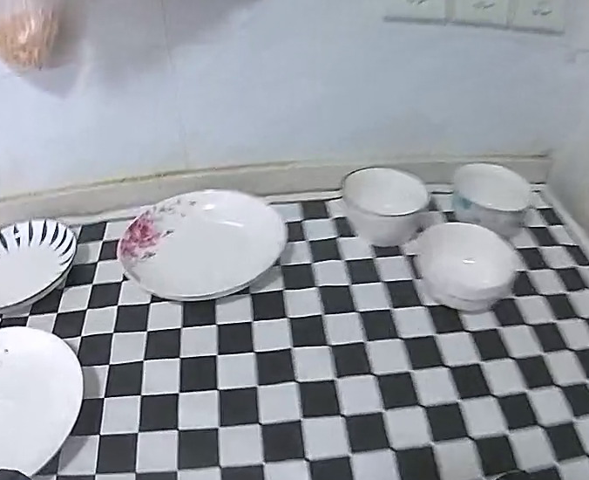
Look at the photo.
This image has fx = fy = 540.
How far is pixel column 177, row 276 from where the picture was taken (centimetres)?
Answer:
66.2
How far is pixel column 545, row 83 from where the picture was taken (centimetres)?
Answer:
70.7
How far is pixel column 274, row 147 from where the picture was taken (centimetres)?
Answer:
74.1
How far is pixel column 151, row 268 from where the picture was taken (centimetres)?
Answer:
67.2
